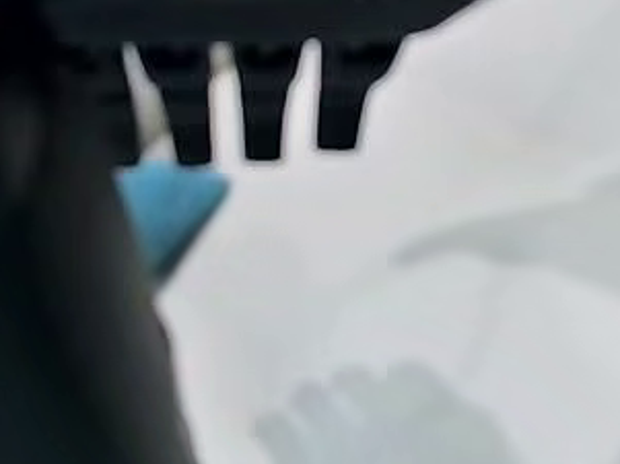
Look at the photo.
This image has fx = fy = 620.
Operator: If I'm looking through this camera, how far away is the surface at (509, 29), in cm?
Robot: 35.6
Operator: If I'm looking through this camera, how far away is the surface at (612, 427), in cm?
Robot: 25.2
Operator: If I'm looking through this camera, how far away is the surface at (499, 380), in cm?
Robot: 28.1
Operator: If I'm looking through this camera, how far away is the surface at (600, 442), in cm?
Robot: 25.2
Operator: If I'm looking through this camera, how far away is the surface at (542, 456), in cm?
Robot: 26.1
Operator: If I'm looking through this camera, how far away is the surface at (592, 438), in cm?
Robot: 25.5
